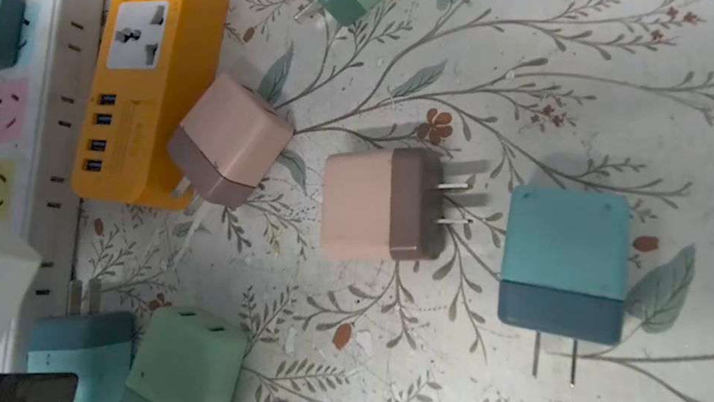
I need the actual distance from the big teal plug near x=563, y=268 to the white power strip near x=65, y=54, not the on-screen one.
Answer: 28.6cm.
